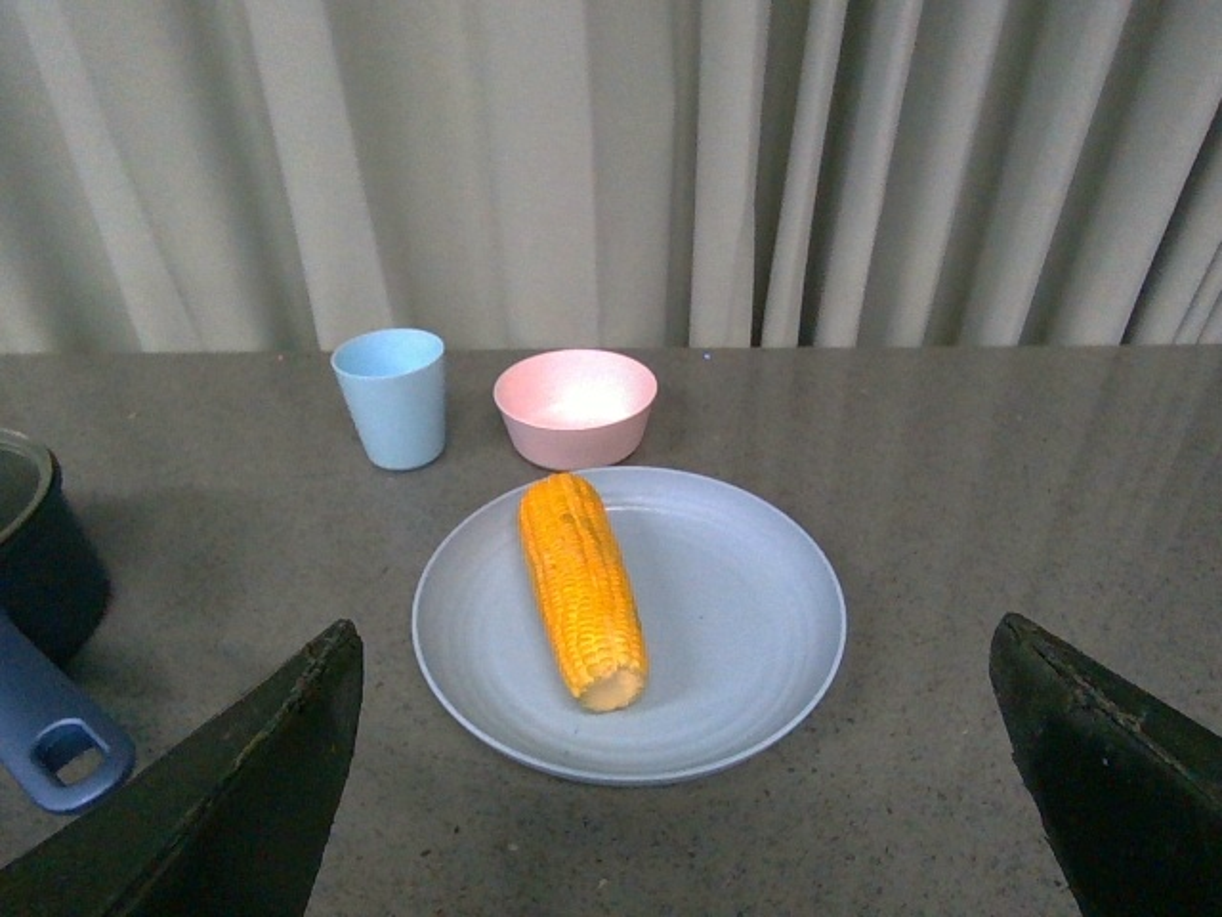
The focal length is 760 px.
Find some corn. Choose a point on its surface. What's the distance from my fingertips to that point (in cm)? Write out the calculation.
Where the fingertips would meet: at (671, 638), depth: about 10.0 cm
Corn: at (581, 581), depth: about 37.3 cm
Ahead = object depth - fingertip depth = 37.3 - 10.0 = 27.3 cm
Right of the fingertips: about -2.3 cm
Down from the fingertips: about 3.3 cm
Total distance = sqrt(ahead^2 + right^2 + down^2) = sqrt(27.3^2 + (-2.3)^2 + 3.3^2) = 27.6 cm
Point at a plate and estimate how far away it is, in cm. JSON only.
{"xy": [734, 621], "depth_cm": 40.9}
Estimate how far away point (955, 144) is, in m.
0.60
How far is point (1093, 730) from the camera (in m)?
0.08
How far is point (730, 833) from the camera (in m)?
0.32
